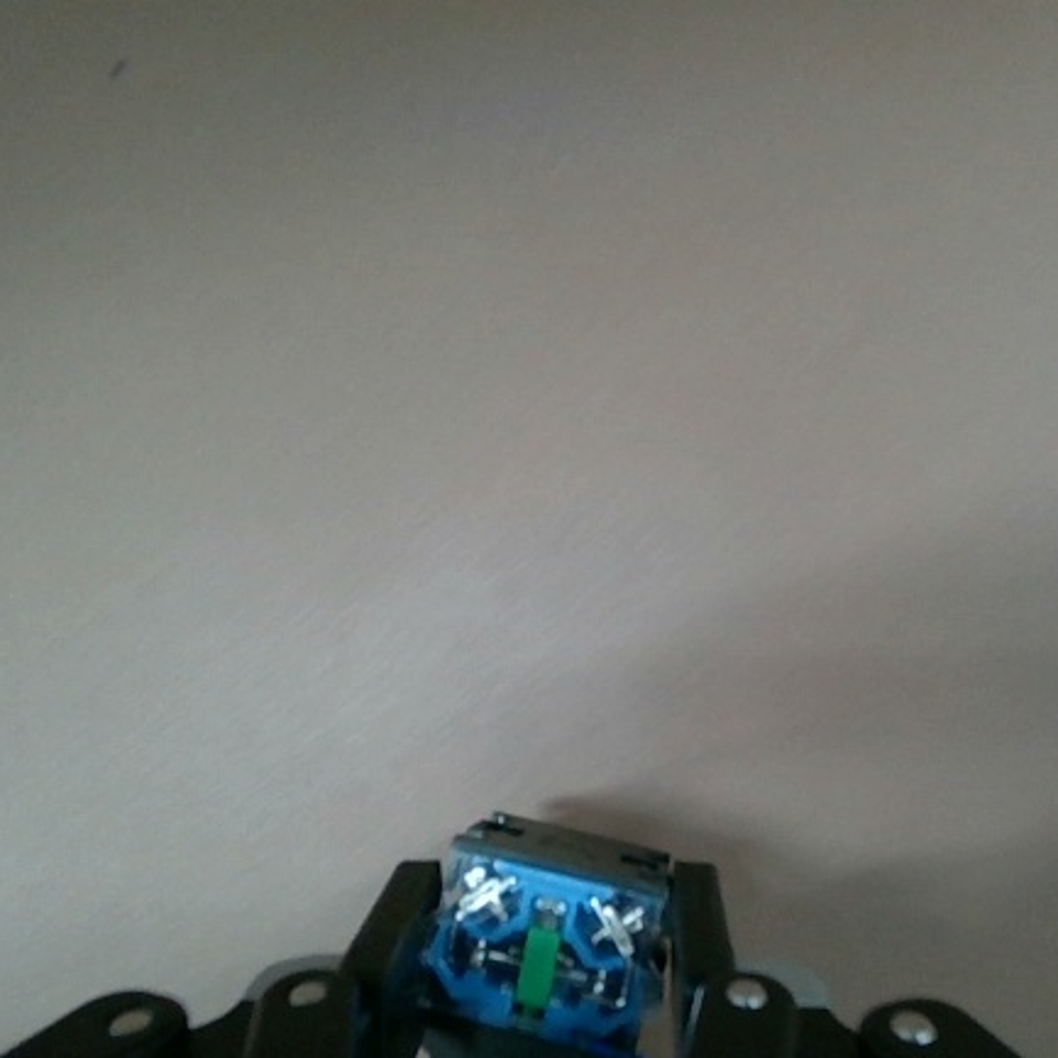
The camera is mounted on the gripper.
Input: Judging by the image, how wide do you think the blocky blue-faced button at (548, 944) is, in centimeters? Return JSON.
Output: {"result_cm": 3.3}
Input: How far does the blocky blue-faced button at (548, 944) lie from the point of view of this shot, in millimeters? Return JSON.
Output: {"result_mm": 139}
